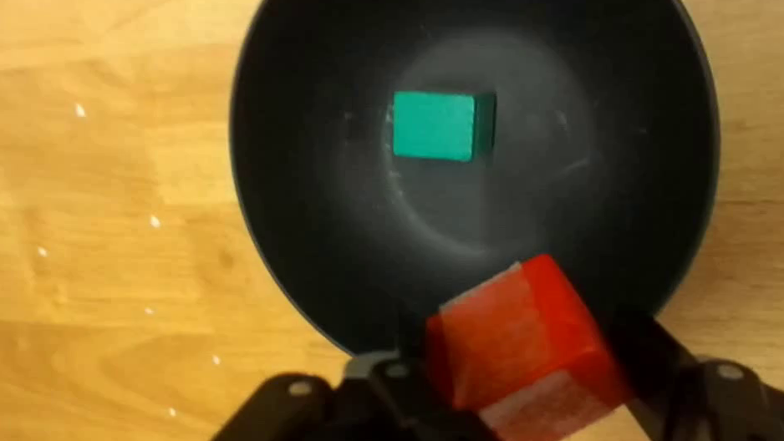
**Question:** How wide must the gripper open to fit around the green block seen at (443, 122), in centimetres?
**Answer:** 2.4 centimetres.

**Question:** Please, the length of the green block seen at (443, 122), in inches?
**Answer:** 1.6 inches.

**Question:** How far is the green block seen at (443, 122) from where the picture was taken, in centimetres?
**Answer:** 23.2 centimetres.

